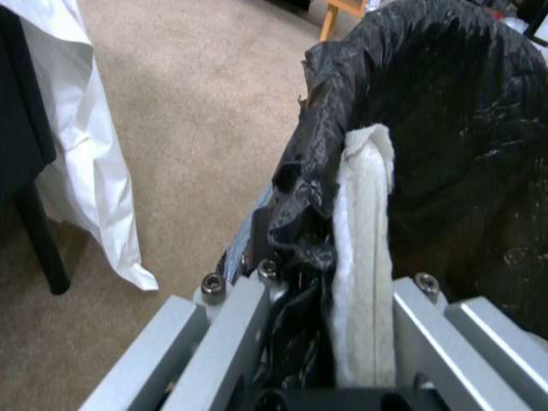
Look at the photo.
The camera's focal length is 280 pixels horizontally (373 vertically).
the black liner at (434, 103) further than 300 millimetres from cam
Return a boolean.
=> false
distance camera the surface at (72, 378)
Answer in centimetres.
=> 38.6 centimetres
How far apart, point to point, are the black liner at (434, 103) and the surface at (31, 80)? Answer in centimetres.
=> 36.8 centimetres
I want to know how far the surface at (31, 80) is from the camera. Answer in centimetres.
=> 28.6 centimetres
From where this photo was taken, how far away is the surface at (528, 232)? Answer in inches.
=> 7.2 inches
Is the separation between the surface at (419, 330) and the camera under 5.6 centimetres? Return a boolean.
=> false
